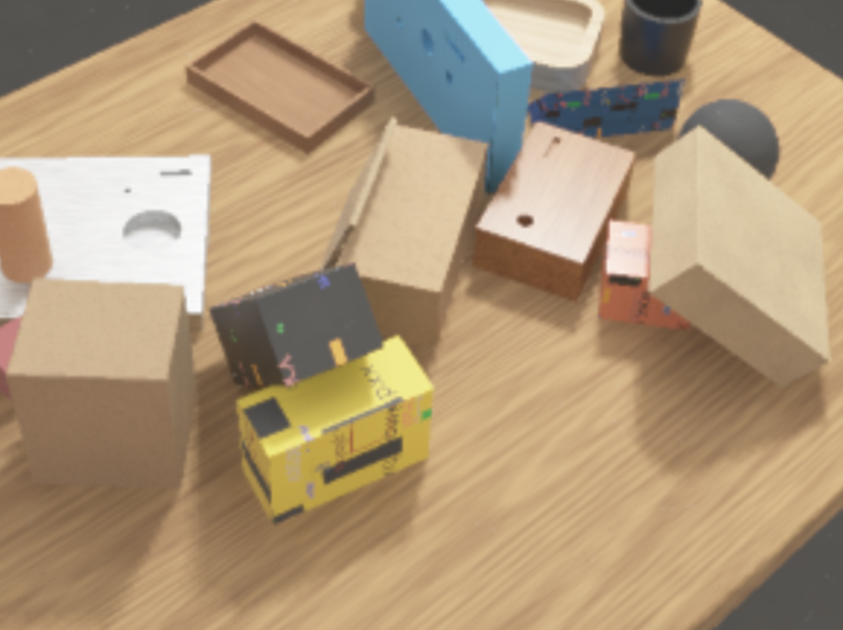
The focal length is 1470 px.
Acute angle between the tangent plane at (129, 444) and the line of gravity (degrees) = 0
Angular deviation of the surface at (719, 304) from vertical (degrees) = 0
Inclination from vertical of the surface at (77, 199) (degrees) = 90
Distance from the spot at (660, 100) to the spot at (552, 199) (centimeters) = 13.1
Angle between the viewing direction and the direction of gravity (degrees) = 40
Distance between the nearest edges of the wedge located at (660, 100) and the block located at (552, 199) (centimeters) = 1.7
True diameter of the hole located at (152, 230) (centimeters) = 3.5
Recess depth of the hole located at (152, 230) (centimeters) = 1.1
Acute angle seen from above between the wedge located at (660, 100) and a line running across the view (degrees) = 12
